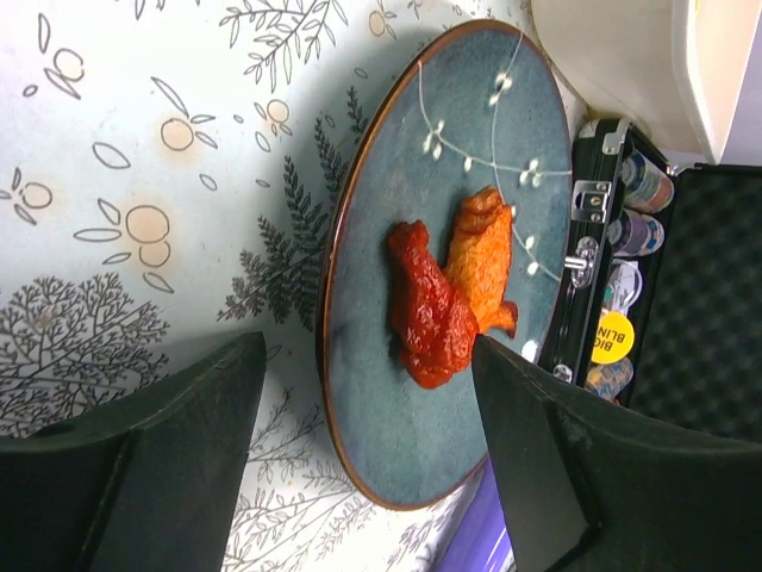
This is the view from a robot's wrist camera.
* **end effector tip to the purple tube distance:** 21.4 centimeters
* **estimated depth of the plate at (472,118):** 20.2 centimeters
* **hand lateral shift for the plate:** 4.4 centimeters to the right
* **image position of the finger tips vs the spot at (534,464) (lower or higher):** higher
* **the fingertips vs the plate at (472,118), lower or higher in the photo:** lower
